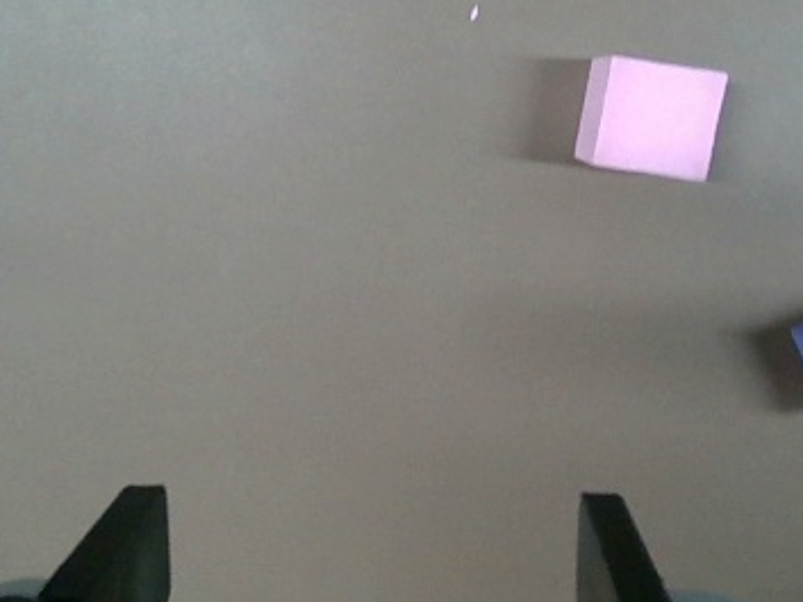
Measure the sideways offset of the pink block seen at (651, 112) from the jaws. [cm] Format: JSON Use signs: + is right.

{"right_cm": 12.9}

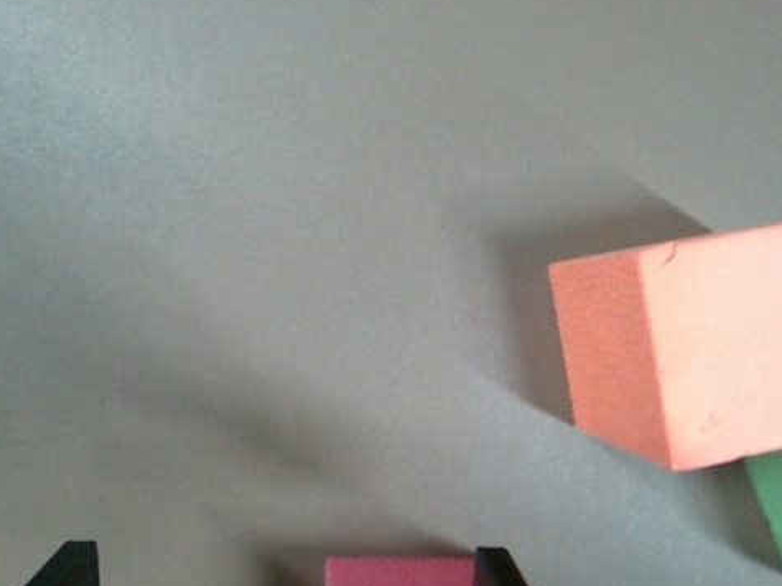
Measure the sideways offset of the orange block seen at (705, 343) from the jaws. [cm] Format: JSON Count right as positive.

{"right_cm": 10.7}

